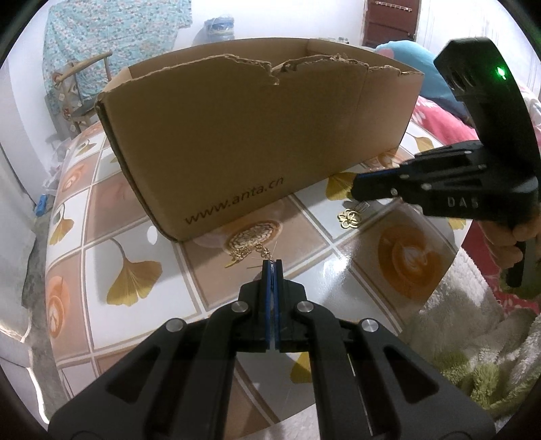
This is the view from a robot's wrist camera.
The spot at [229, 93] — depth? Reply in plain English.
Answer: Looking through the camera, the spot at [229, 93] is about 8.1 cm away.
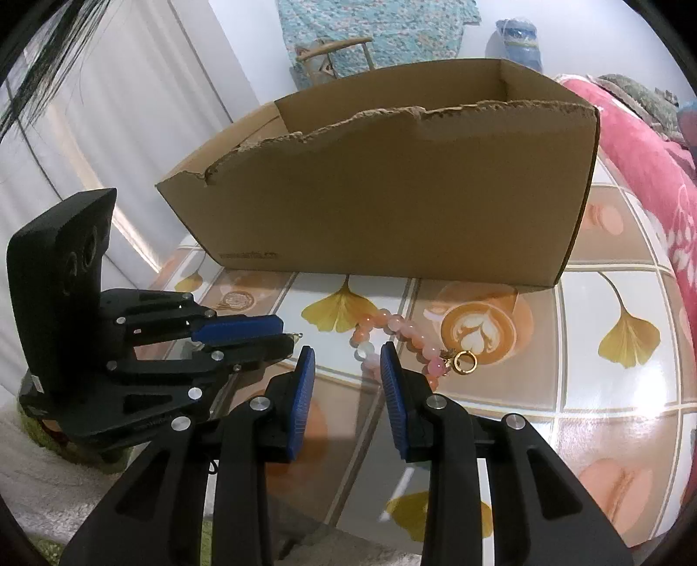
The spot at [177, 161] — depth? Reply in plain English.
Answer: Looking through the camera, the spot at [177, 161] is about 110.7 cm away.
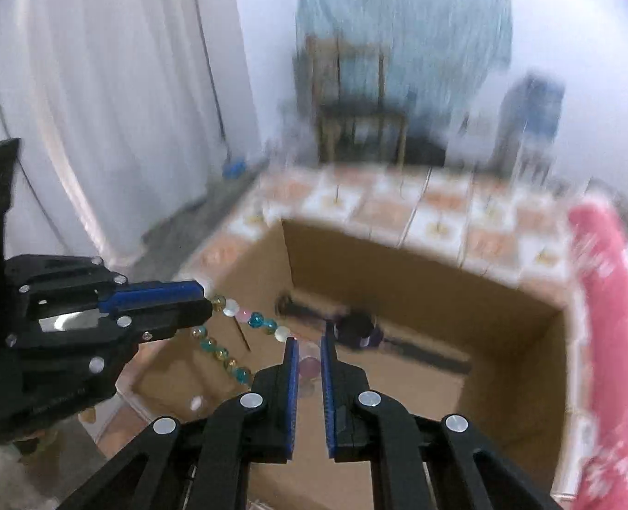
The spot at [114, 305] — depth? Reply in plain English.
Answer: Looking through the camera, the spot at [114, 305] is about 12.6 cm away.
